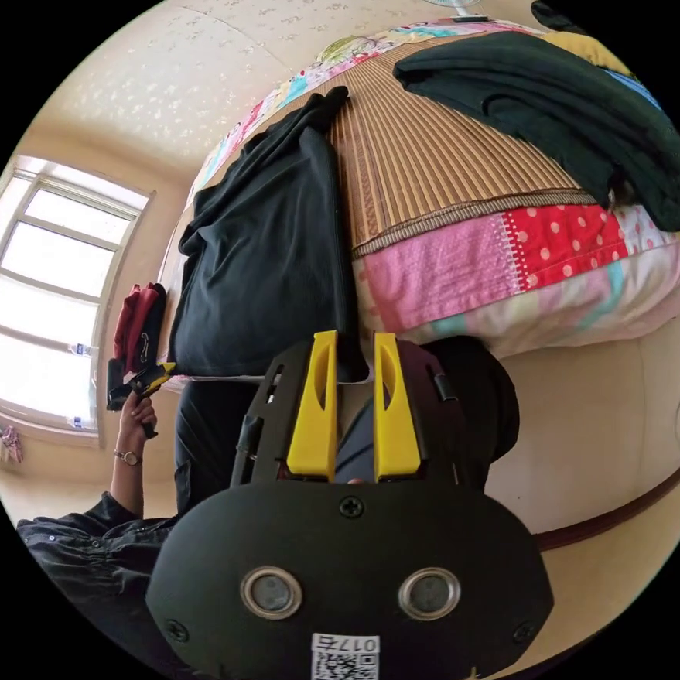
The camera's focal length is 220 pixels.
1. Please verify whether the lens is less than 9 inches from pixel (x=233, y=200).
No
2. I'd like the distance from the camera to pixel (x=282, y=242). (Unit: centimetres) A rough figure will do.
~26 centimetres
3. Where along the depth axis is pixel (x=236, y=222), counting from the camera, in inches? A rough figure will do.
~13 inches
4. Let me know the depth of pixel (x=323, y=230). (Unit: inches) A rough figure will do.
~9 inches
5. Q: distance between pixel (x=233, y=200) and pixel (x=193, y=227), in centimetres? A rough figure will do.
~16 centimetres
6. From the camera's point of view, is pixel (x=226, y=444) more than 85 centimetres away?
No
